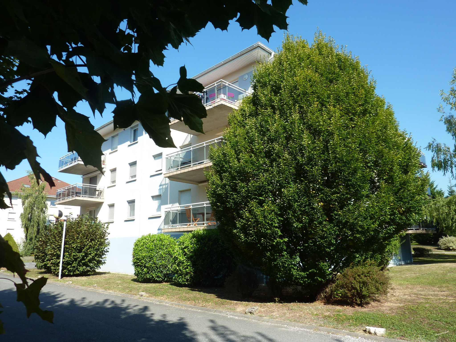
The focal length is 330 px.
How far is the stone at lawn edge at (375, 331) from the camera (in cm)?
616.4
